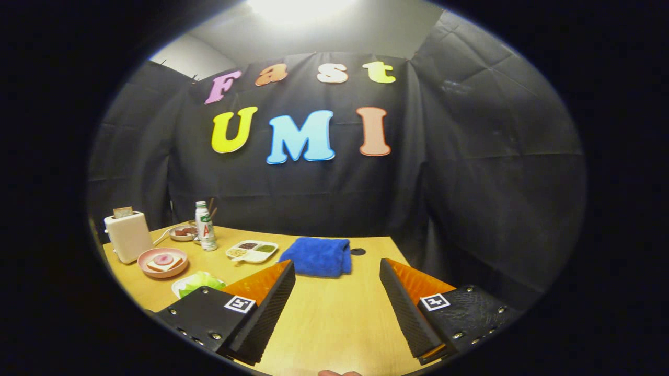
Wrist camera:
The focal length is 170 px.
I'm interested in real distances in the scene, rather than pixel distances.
The straight-line distance between point (327, 159) and point (371, 110) is 28cm.
In this image, the depth of point (289, 167) is roughly 65cm.
The Euclidean distance from point (214, 108) to point (221, 114) measures 9cm.
Measured from the camera, point (214, 108) is 64cm away.
The image puts point (371, 110) at a depth of 58cm.
